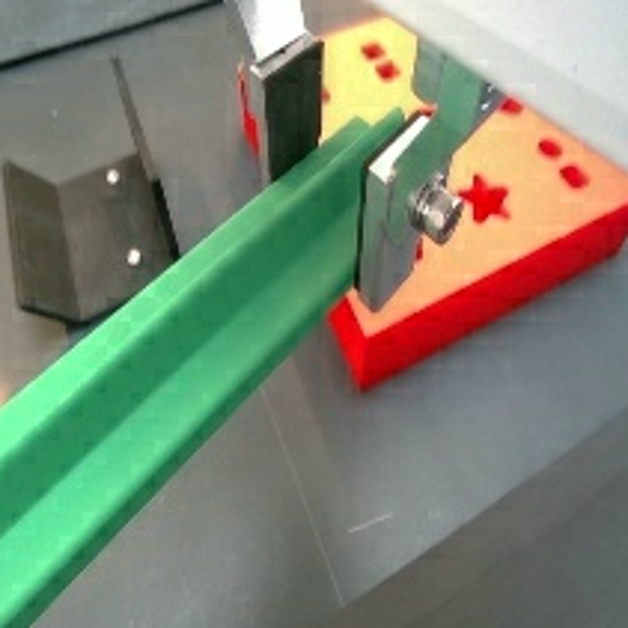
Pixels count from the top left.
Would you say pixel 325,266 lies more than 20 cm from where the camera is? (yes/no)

No

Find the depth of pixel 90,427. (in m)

0.104 m from the camera.

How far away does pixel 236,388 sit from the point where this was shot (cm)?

Roughly 11.6 cm.

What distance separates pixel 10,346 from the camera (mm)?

Estimated at 325 mm.

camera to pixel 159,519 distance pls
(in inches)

Its depth is about 10.6 in.

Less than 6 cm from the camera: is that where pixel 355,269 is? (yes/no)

No

